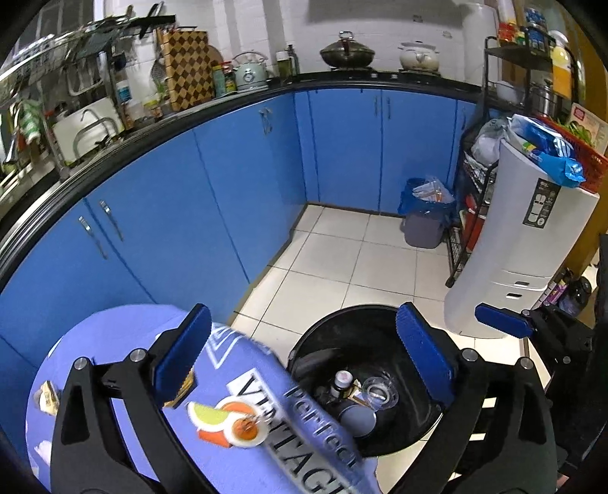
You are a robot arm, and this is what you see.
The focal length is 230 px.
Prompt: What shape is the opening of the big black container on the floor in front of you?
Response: Round

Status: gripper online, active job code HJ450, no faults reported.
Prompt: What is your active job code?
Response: My active job code is HJ450.

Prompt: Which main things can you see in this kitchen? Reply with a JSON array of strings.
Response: ["blue cabinets", "black countertop", "checkered board", "dish rack", "pots", "bottles", "black shelf rack", "small trash bin", "large black tub", "table with printed blue cover", "white appliance", "tiled floor"]

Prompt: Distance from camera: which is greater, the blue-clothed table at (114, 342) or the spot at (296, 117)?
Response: The spot at (296, 117), by depth.

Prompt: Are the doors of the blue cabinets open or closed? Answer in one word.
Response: Closed

